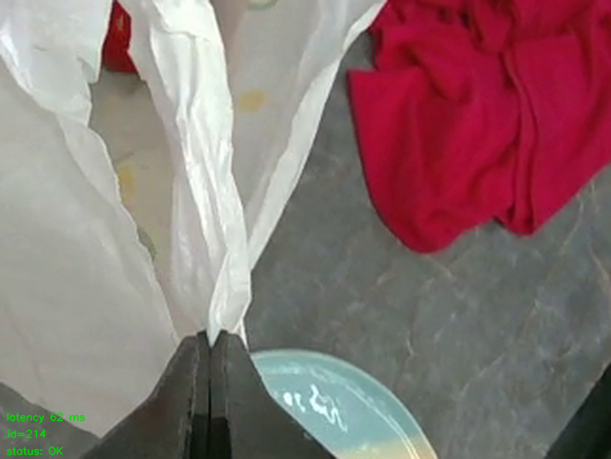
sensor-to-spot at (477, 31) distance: 61 centimeters
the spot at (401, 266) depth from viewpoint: 52 centimeters
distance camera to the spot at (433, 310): 52 centimeters
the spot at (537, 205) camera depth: 59 centimeters
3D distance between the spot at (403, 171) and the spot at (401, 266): 7 centimeters
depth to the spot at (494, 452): 50 centimeters
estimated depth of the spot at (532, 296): 57 centimeters
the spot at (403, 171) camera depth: 53 centimeters
